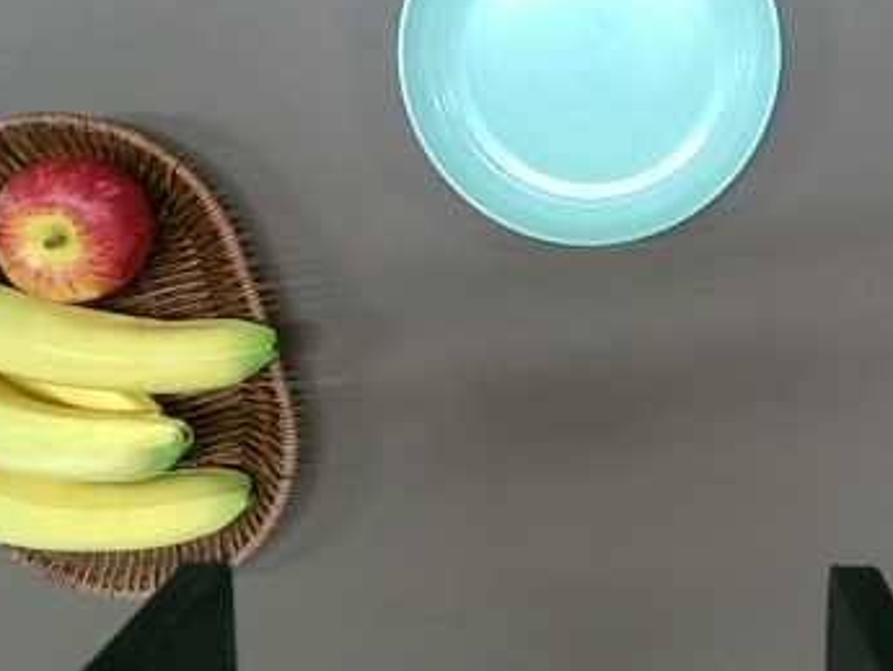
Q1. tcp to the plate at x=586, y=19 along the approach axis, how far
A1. 38.1 cm.

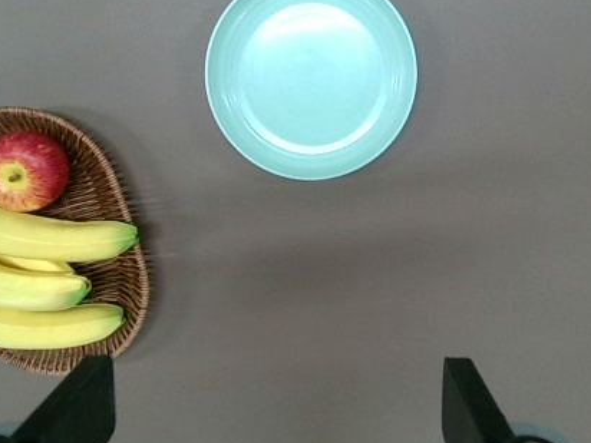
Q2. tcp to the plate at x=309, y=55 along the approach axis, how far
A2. 38.1 cm.

